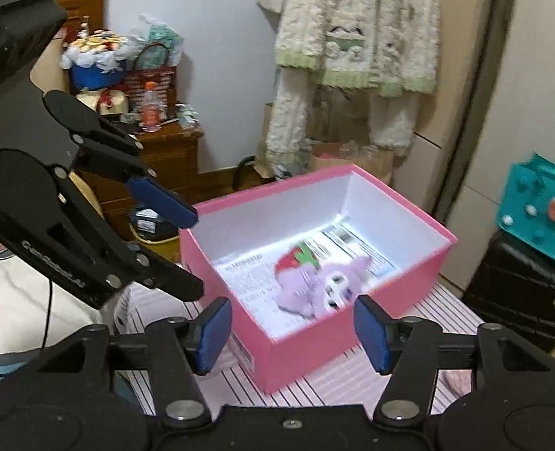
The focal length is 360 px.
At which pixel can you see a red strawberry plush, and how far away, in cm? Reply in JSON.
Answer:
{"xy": [295, 258], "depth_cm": 48.0}

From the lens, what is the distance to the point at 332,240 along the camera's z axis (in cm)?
54.1

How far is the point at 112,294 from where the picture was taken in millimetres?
156

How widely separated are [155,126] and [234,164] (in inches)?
27.19

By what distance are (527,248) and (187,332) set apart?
39.81 inches

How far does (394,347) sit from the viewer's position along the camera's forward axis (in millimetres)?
97

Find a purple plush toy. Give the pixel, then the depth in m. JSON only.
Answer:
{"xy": [322, 283], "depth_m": 0.437}

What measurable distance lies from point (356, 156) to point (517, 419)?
1324 millimetres

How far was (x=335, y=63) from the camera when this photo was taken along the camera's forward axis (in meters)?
1.007

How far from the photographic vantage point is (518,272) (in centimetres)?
82.3

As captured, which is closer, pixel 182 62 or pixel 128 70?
pixel 128 70

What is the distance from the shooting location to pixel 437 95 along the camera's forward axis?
3.944 ft

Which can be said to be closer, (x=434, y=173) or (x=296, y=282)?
(x=296, y=282)

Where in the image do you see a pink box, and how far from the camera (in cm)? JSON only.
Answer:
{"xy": [400, 290], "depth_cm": 39.8}

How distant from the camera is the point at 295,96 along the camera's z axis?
43.26 inches

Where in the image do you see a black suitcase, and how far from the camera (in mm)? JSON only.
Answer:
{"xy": [527, 295], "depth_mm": 812}

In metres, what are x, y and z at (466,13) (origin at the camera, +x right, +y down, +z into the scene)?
(0.640, -0.729, 0.976)

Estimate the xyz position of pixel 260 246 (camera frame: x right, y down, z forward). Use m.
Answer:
(-0.025, 0.031, 0.536)

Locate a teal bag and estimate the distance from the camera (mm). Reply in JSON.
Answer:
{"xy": [551, 217], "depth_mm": 731}

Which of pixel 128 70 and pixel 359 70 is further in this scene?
pixel 128 70

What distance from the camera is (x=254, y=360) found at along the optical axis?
33.5cm

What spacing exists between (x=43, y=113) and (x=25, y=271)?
0.753 meters
